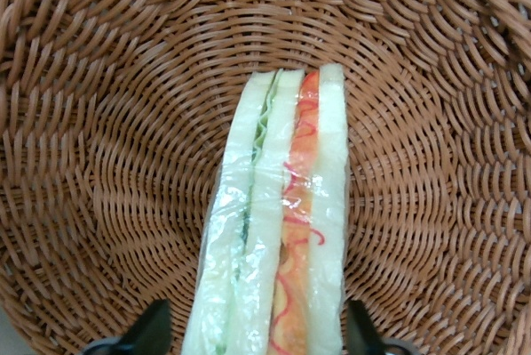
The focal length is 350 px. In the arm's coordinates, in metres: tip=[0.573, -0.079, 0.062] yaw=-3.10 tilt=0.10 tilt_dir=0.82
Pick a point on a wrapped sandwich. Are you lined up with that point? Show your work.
Wrapped sandwich: pixel (274, 248)
Going straight down, the gripper lands at: (271, 265)
Error right in the image: about 0.011 m
Error up in the image: about 0.045 m
Image right, in the arm's axes = (cos(yaw), sin(yaw)) = (cos(-3.10), sin(-3.10)) = (-0.999, -0.042)
Image up, in the arm's axes = (-sin(yaw), cos(yaw)) = (0.042, -0.999)
Move = error right * image right + error up * image up = 0.011 * (-0.999, -0.042) + 0.045 * (0.042, -0.999) = (-0.009, -0.045) m
New position = tip + move = (0.573, -0.079) + (-0.009, -0.045) = (0.564, -0.124) m
Distance to move = sqrt((-0.009)^2 + (-0.045)^2) = 0.046 m
Lined up (within 0.02 m)? 0.046 >= 0.02, so no
